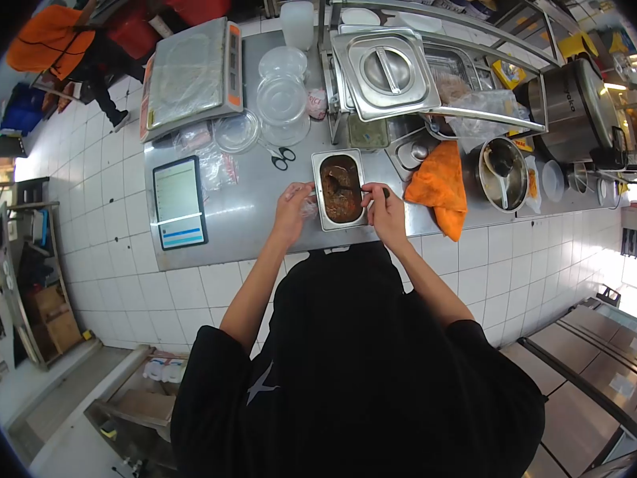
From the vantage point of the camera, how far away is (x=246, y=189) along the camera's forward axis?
0.624m

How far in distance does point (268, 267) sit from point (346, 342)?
98.6cm

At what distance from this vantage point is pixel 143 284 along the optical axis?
1.545m

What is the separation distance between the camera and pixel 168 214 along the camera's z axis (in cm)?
62.6

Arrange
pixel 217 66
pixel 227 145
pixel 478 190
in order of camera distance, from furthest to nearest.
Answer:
pixel 478 190 > pixel 227 145 > pixel 217 66

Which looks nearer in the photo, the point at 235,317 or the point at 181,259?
the point at 235,317

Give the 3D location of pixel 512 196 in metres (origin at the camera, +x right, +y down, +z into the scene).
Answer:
(0.661, -0.152, 0.632)

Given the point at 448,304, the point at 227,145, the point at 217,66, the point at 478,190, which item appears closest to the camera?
the point at 448,304

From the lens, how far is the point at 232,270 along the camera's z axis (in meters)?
1.527

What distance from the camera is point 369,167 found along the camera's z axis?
25.33 inches

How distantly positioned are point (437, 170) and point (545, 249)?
2.215 meters

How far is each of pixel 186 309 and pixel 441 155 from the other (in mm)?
1810

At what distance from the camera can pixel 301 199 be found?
0.491 metres

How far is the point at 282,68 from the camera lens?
526 millimetres

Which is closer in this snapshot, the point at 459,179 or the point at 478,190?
the point at 459,179

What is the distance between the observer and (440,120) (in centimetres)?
48.7

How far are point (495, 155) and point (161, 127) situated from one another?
3.276 ft

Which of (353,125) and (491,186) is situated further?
(491,186)

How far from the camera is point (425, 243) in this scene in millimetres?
1534

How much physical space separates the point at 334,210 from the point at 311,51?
0.507 meters

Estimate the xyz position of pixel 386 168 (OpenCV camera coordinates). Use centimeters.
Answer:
(18.5, -19.4, 63.6)

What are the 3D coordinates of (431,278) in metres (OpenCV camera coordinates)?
(0.217, 0.076, 0.430)

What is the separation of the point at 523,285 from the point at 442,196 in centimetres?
196.4
